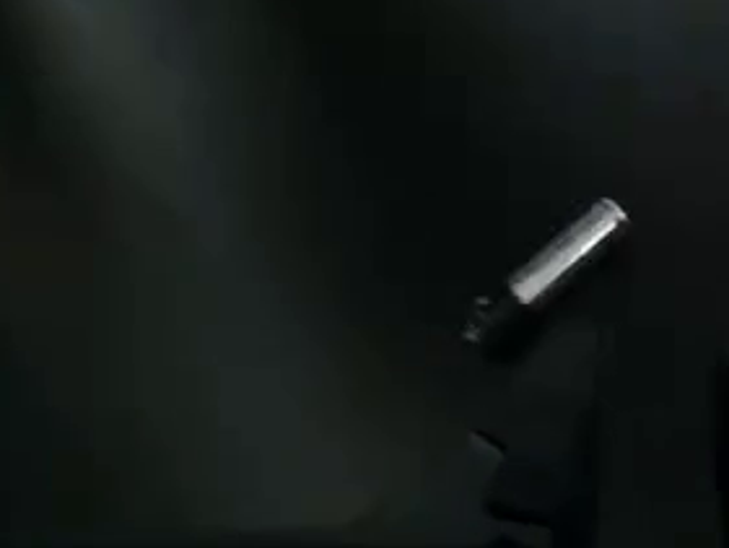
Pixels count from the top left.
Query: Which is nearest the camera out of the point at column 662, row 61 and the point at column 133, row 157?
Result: the point at column 662, row 61
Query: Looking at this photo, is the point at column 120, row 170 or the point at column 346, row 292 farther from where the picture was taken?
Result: the point at column 120, row 170
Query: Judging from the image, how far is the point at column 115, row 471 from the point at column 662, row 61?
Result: approx. 6 in
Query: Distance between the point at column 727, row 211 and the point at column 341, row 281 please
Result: approx. 4 in
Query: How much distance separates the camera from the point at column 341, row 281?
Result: approx. 8 in
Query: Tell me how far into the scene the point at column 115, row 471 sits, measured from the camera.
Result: approx. 8 in
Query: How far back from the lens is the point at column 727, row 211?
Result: approx. 7 in
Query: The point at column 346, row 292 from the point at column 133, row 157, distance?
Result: approx. 3 in
